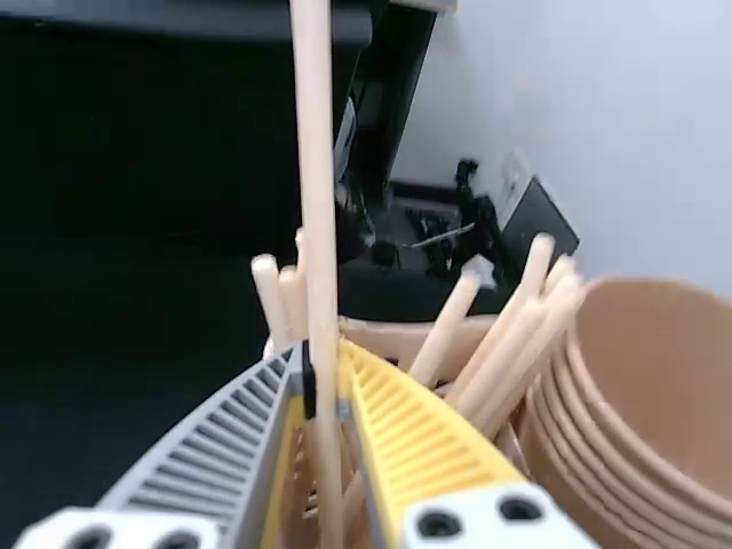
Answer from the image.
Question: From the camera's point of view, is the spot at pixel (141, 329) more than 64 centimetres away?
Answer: No.

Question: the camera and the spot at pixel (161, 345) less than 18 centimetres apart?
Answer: No.

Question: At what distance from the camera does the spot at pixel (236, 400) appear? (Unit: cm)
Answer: 10.3 centimetres.

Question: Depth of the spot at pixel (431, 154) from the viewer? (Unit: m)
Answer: 1.667 metres.

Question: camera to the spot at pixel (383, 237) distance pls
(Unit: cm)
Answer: 153.4 centimetres.

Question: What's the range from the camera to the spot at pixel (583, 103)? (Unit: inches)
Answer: 44.8 inches.

